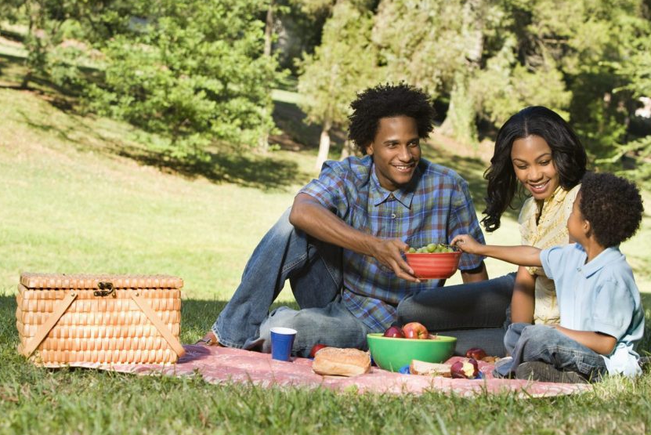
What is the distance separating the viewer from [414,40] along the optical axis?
82.8 feet

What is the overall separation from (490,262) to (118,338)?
16.7 meters

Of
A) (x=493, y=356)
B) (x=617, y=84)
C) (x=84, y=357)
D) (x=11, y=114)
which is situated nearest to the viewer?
(x=84, y=357)

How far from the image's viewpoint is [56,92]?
27604mm

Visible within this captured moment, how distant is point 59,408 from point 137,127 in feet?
81.4

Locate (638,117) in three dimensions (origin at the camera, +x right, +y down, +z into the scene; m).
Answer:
(14.81, -4.74, 43.14)

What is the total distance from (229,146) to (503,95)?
30.0 feet

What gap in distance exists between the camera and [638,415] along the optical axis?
329 centimetres

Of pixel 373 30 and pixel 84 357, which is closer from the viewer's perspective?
pixel 84 357

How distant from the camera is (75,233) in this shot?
16059 millimetres

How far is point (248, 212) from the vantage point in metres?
21.3

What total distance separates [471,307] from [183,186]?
702 inches

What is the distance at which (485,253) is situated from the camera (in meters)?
4.53

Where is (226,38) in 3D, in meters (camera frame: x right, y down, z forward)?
(-2.57, -4.64, 23.55)

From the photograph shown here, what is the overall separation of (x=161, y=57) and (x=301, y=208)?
18.1 metres

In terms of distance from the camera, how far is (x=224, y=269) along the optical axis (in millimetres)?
15077

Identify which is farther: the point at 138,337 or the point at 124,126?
the point at 124,126

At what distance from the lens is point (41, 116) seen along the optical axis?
2450cm

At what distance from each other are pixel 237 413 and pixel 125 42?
20.9 meters

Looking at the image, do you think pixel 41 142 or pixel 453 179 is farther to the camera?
pixel 41 142

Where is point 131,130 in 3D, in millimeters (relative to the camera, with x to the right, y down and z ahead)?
(-5718, -2558, 26741)

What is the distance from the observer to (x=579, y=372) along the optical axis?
4231 millimetres

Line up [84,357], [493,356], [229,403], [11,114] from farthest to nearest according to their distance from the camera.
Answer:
1. [11,114]
2. [493,356]
3. [84,357]
4. [229,403]
